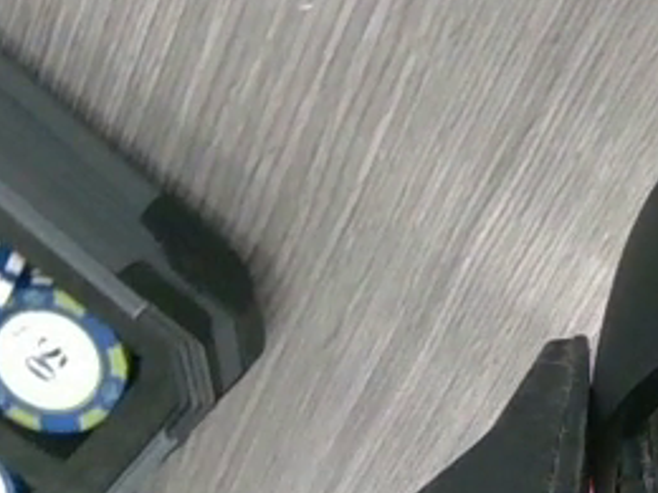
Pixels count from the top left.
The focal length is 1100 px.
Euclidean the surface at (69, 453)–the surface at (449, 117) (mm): 129
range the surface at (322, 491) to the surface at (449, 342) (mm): 67
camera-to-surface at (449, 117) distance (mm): 291
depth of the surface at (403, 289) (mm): 313
